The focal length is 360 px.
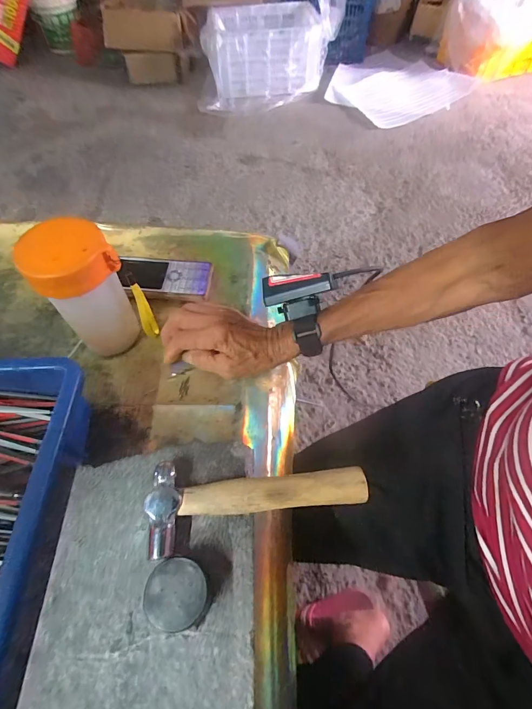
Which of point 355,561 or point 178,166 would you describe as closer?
point 355,561

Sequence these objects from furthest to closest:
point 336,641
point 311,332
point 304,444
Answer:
point 304,444 → point 336,641 → point 311,332

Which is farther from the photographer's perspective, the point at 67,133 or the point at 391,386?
the point at 67,133

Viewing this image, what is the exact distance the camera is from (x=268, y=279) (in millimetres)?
356

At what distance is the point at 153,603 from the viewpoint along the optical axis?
214mm

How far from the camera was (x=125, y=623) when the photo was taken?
224mm

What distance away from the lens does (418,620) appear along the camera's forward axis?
0.69 meters

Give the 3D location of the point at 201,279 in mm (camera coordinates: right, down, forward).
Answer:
(-77, -89, 433)

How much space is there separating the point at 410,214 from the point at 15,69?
7.256 feet

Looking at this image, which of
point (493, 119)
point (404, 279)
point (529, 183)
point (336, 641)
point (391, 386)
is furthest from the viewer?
point (493, 119)

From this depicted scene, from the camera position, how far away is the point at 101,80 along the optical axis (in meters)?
2.08

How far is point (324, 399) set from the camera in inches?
37.20

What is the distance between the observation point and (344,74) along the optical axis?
180.6 centimetres

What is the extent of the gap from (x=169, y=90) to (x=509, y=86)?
171.9cm

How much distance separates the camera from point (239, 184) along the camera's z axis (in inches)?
56.95

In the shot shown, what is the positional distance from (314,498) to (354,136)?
1765 mm

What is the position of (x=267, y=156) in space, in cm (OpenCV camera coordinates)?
(0.8, -83.5, 154.1)

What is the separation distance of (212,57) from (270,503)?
2067 mm

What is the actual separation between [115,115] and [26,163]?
1.595 feet

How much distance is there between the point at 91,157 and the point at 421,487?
1685mm

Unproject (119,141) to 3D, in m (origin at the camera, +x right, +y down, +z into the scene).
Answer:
(-0.616, -0.893, 1.531)

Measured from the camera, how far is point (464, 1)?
1606 mm

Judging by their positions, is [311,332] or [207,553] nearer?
[207,553]
